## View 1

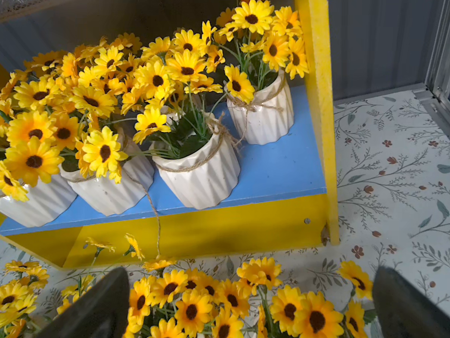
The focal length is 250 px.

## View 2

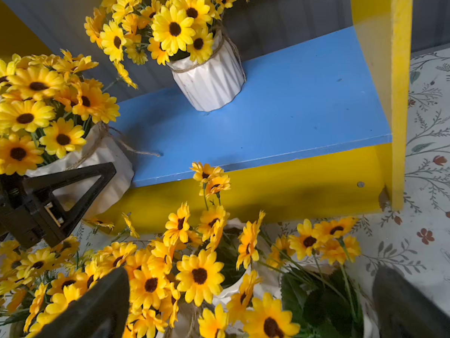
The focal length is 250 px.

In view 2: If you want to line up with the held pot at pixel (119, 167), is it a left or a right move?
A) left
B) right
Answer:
A)
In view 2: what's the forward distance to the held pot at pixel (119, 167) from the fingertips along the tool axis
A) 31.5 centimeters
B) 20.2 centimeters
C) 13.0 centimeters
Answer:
B)
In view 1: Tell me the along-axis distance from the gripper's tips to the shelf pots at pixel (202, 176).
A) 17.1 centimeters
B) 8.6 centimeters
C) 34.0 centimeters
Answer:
A)
